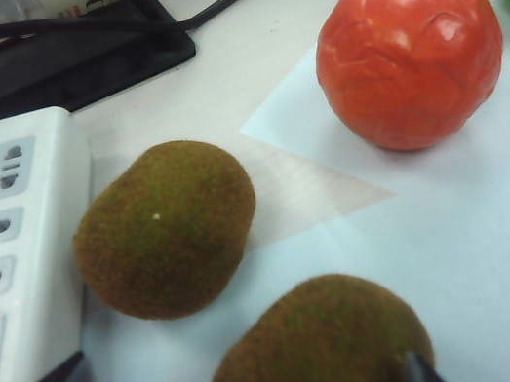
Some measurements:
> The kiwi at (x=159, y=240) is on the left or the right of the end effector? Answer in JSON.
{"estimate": "left"}
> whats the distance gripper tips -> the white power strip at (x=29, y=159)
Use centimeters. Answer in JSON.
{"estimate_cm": 15.1}
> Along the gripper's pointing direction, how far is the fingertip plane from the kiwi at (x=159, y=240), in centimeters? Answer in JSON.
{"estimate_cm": 5.1}
